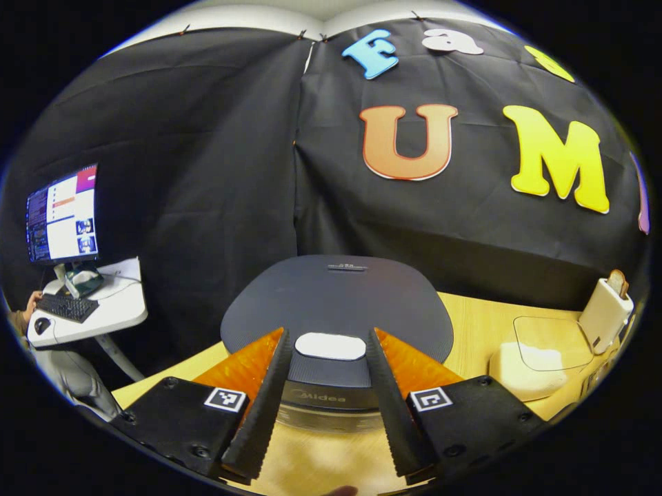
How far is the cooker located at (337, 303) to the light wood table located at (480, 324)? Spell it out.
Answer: forty-two centimetres
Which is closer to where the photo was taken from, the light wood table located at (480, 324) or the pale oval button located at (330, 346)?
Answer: the pale oval button
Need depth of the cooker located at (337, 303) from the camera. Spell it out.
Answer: twenty centimetres
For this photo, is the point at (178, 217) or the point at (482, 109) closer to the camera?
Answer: the point at (482, 109)
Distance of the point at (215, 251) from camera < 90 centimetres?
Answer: yep
